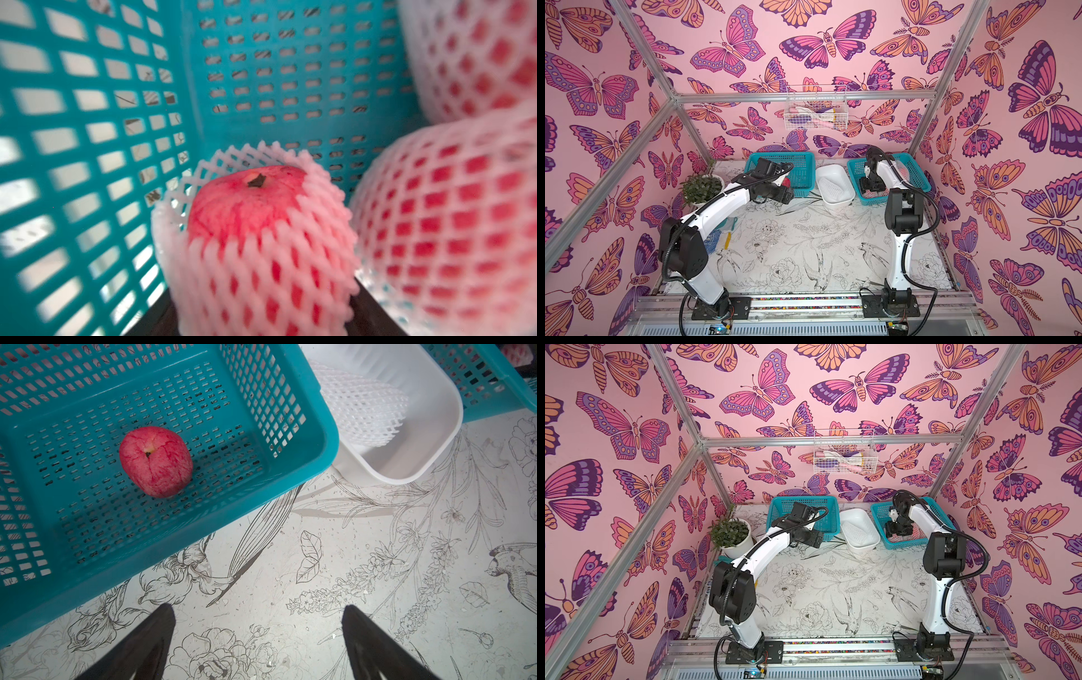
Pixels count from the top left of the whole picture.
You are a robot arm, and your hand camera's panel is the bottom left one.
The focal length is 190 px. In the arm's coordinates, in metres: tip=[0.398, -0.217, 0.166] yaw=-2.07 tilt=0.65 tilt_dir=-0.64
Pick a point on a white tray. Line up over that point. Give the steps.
White tray: at (435, 441)
Going straight down, the gripper lands at: (246, 571)
Gap right in the picture ≈ 0.232 m
Gap up in the picture ≈ 0.151 m
Picture right, in the arm's axes = (cos(yaw), sin(yaw)) = (cos(-2.07), sin(-2.07)) = (-0.479, -0.878)
Picture up, in the arm's axes = (-sin(yaw), cos(yaw)) = (0.878, -0.479)
Move = gap right * picture right + gap up * picture up = 0.232 * (-0.479, -0.878) + 0.151 * (0.878, -0.479) = (0.021, -0.276) m
New position = tip + move = (0.398, -0.217) + (0.021, -0.276) = (0.419, -0.493) m
Length of the move = sqrt(0.021^2 + (-0.276)^2) = 0.277 m
Lined up already (within 0.02 m)? 0.277 >= 0.02, so no
